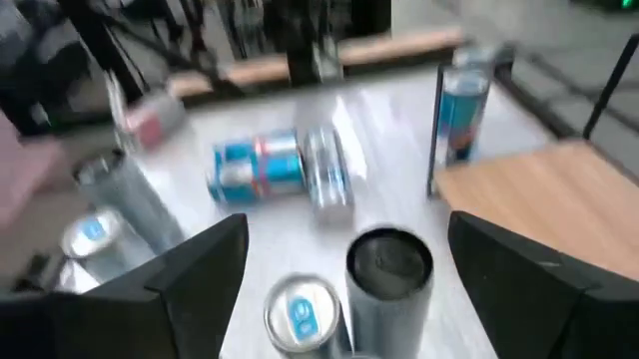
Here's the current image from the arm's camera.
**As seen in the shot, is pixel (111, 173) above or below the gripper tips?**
above

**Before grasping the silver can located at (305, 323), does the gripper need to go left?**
yes

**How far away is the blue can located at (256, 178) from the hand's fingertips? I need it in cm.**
~35.2 centimeters

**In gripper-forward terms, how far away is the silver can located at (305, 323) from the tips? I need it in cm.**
~6.8 centimeters

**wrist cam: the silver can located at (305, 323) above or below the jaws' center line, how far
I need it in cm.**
down 10.7 centimeters

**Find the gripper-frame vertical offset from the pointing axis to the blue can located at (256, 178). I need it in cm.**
down 10.0 centimeters

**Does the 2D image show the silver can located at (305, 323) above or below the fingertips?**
below

